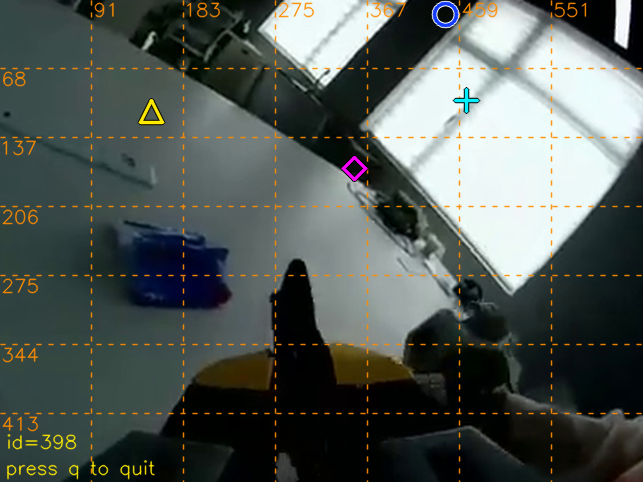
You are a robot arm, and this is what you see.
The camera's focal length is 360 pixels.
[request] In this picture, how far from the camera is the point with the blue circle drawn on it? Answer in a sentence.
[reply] The point with the blue circle drawn on it is at a depth of 2.52 m.
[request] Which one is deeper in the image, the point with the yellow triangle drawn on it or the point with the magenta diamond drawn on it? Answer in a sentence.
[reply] When the point with the magenta diamond drawn on it and the point with the yellow triangle drawn on it are compared by camera distance, the farther is the point with the magenta diamond drawn on it.
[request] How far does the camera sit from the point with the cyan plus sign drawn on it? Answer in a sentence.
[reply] The range from the camera to the point with the cyan plus sign drawn on it is 2.40 m.
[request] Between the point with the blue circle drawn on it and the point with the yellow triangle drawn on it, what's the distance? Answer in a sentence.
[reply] The vector from the point with the blue circle drawn on it to the point with the yellow triangle drawn on it has a length of 2.91 m.
